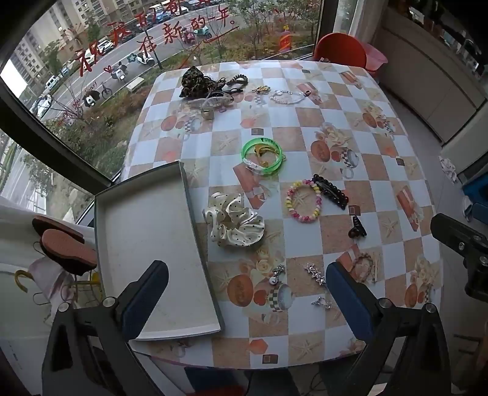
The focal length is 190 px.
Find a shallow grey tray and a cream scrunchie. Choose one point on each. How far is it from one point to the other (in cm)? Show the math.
Shallow grey tray: pixel (145, 221), depth ≈ 32.0 cm
Cream scrunchie: pixel (244, 230), depth ≈ 29.5 cm
Gap across the image ≈ 18.9 cm
Depth gap = 32.0 - 29.5 = 2.5 cm
Straight-line distance = √(gap across the image² + depth gap²) = √(18.9² + 2.5²) = 19.1 cm
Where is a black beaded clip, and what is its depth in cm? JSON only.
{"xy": [328, 189], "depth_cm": 31.8}
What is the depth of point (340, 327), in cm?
24.8
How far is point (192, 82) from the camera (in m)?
0.40
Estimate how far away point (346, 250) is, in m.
0.29
